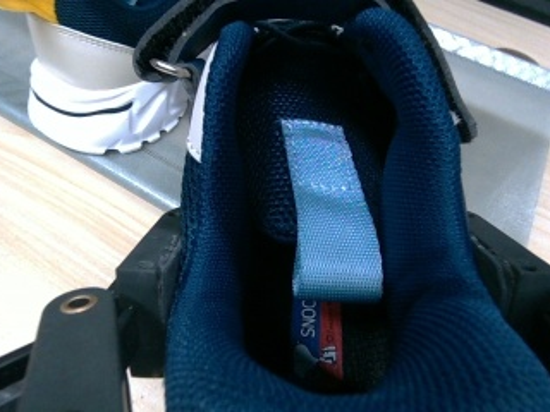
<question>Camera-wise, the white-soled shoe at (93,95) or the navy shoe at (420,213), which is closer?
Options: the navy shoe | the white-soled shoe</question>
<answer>the navy shoe</answer>
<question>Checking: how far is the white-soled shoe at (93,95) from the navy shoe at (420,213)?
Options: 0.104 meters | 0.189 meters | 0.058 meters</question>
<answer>0.189 meters</answer>
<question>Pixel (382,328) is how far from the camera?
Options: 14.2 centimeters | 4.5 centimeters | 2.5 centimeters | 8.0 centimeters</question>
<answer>8.0 centimeters</answer>
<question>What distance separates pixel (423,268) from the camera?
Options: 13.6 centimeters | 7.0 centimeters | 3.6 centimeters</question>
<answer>7.0 centimeters</answer>
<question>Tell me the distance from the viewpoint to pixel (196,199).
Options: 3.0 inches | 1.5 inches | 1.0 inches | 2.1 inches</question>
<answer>3.0 inches</answer>
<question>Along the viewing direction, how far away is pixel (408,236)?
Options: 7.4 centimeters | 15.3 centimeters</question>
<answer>7.4 centimeters</answer>
